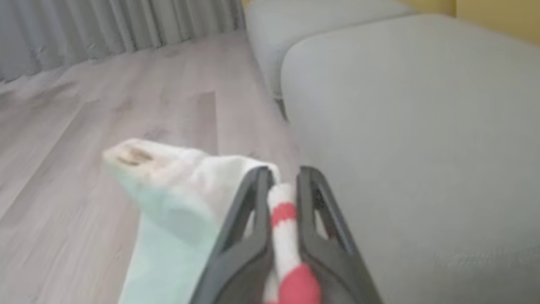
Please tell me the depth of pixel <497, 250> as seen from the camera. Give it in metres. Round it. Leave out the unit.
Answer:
0.5
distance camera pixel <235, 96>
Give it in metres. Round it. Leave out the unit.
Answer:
2.1
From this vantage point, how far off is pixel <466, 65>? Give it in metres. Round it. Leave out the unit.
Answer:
1.0
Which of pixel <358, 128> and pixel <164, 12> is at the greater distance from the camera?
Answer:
pixel <164, 12>
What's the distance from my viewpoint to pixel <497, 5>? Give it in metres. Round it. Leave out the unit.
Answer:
1.2
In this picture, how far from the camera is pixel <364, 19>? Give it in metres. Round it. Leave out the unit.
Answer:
1.5
